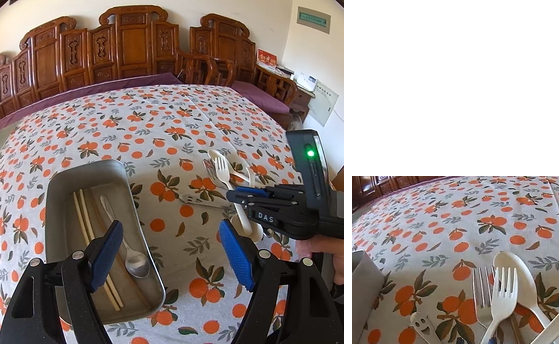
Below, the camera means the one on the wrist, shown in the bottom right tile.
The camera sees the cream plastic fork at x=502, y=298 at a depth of 14.6 cm.
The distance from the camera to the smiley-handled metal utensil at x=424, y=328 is 15.8 cm.
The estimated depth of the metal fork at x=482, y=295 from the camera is 16.7 cm.
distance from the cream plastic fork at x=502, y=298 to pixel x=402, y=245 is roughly 21.3 cm
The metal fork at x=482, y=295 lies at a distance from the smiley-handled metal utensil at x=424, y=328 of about 6.8 cm.
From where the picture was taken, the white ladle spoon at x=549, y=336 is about 10.0 cm away.
